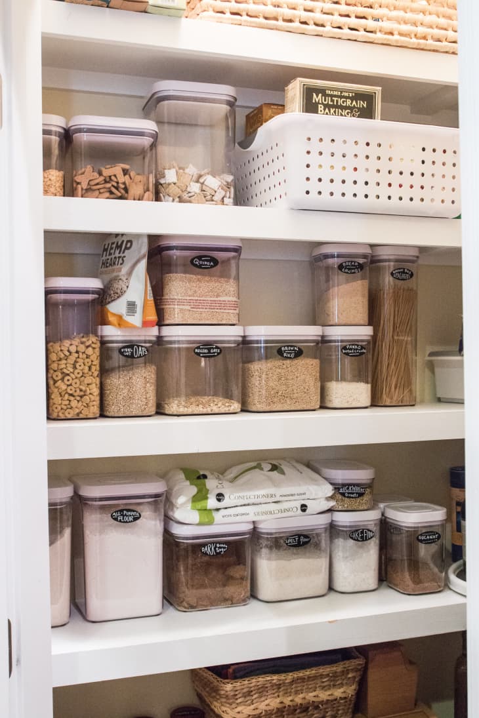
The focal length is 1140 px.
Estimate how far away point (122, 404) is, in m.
2.01
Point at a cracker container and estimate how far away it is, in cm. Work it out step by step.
Position in the image: (193, 141)
Opposite edges: (186, 82), (202, 204)
Apparent size = √((202 - 186)² + (204 - 82)²) = 123 px
Real size ≈ 22.3 cm
Depth = focal length × real size / apparent size = 1140 × 22.3 / 123 = 206.7 cm
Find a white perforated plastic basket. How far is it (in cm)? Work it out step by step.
Position in the image: (350, 166)
Opposite edges: (235, 160), (457, 171)
Apparent size = √((457 - 235)² + (171 - 160)²) = 222 px
Real size ≈ 40.6 cm
Depth = focal length × real size / apparent size = 1140 × 40.6 / 222 = 208.5 cm
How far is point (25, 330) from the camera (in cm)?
184.7
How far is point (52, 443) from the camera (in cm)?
189.4
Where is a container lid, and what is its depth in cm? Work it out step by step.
Position in the image: (118, 484)
Opposite edges: (73, 484), (166, 484)
Apparent size = 166 - 73 = 93 px
Real size ≈ 16.6 cm
Depth = focal length × real size / apparent size = 1140 × 16.6 / 93 = 203.5 cm
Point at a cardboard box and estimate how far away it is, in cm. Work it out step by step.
Position in the image: (333, 99)
Opposite edges: (284, 93), (380, 103)
Apparent size = √((380 - 284)² + (103 - 93)²) = 97 px
Real size ≈ 17.5 cm
Depth = focal length × real size / apparent size = 1140 × 17.5 / 97 = 205.7 cm
